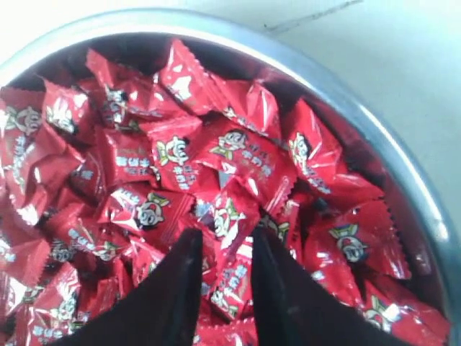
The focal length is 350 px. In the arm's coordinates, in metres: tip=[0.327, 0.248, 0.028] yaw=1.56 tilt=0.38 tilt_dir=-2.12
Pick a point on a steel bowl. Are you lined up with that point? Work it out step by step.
Steel bowl: at (235, 52)
Where the gripper would land: (238, 238)
Offset right in the picture ≈ -0.003 m
Offset up in the picture ≈ 0.067 m
Picture right, in the arm's axes = (cos(yaw), sin(yaw)) = (cos(1.56), sin(1.56)) = (0.011, 1.000)
Picture up, in the arm's axes = (-sin(yaw), cos(yaw)) = (-1.000, 0.011)
Move = offset right * picture right + offset up * picture up = -0.003 * (0.011, 1.000) + 0.067 * (-1.000, 0.011) = (-0.067, -0.002) m
Target = tip + move = (0.327, 0.248) + (-0.067, -0.002) = (0.260, 0.246) m
Length of the move = sqrt((-0.067)^2 + (-0.002)^2) = 0.067 m
Lined up (within 0.02 m)? 0.067 >= 0.02, so no
